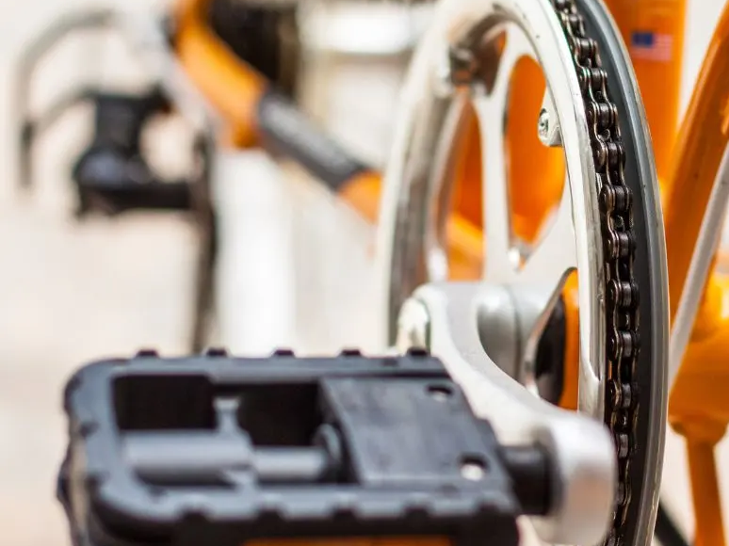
the depth at the crank arm at (516, 405)?
53.0 cm
